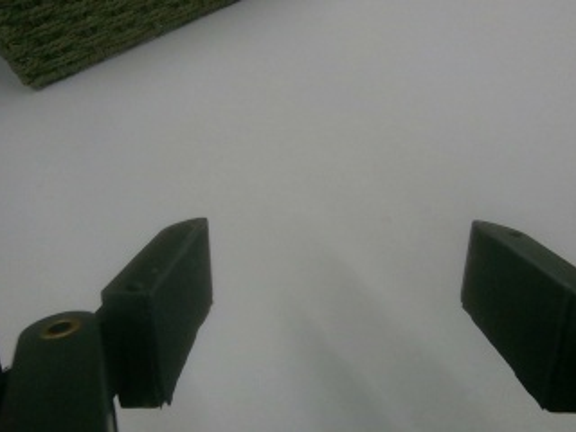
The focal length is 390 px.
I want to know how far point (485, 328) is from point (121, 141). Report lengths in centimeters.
They're about 25.7 centimeters apart.
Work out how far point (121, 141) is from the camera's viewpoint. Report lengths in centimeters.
It's about 27.4 centimeters away.
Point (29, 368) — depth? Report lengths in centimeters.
Close to 5.8 centimeters.
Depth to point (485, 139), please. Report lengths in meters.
Somewhere near 0.241 meters.
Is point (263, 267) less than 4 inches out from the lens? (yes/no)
no
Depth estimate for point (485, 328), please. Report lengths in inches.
Around 3.6 inches.
